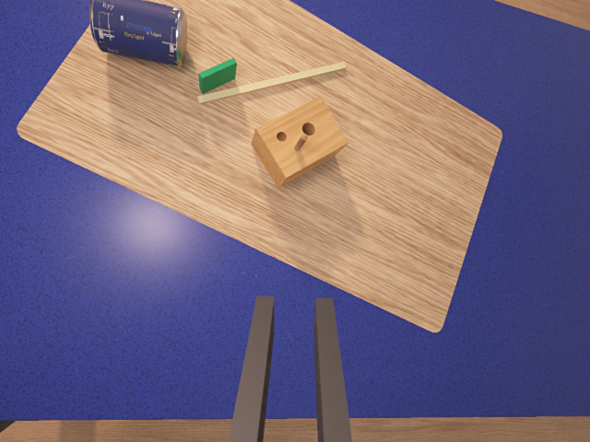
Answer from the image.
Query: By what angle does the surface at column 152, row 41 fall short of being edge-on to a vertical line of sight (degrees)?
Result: approx. 38 degrees
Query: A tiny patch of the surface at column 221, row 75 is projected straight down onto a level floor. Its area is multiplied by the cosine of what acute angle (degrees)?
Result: approx. 89 degrees
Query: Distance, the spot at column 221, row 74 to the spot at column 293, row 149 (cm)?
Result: approx. 15.7 cm
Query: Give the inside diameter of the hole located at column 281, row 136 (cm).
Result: approx. 1.4 cm
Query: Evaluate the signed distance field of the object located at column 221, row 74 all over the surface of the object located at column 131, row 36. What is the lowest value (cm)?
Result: approx. 3.1 cm
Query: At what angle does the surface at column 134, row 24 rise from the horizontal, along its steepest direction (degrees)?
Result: approx. 27 degrees
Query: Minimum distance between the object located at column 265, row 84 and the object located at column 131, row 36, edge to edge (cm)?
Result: approx. 4.6 cm
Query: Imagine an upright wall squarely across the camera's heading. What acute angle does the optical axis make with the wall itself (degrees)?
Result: approx. 16 degrees
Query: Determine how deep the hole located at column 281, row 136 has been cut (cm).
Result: approx. 1.7 cm
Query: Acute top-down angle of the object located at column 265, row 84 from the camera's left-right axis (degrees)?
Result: approx. 22 degrees
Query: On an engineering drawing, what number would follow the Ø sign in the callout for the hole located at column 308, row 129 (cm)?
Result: approx. 2.0 cm
